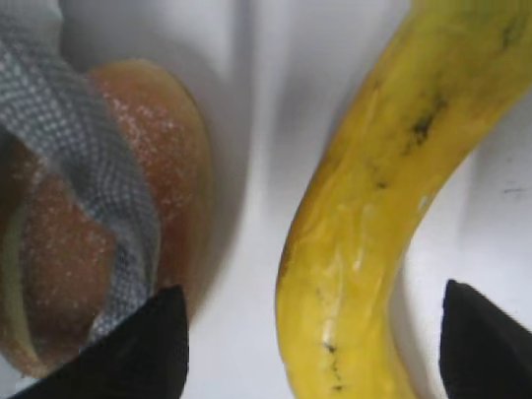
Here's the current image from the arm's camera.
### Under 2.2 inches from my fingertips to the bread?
no

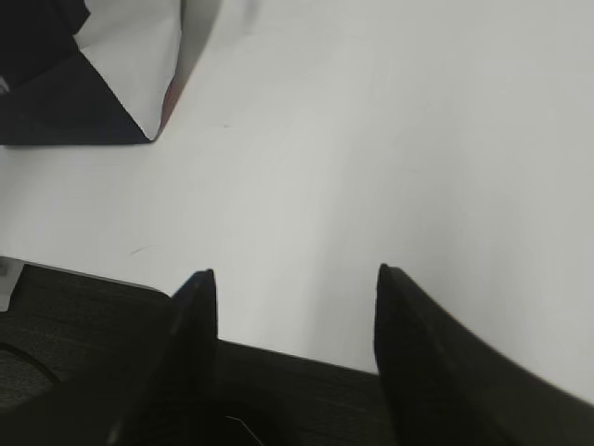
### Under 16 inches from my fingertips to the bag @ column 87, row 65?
yes

